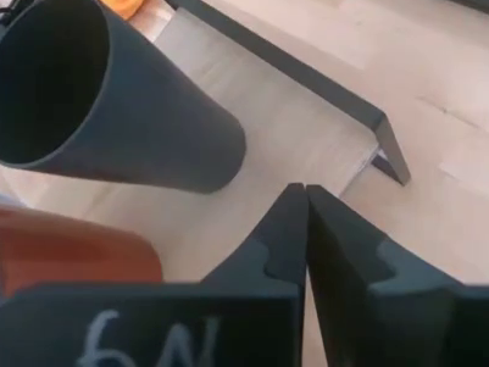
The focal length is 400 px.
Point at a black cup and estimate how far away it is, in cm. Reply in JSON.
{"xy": [82, 64], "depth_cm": 19.2}
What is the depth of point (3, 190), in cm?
54.9
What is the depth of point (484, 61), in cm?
33.9
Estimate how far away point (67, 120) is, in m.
0.198
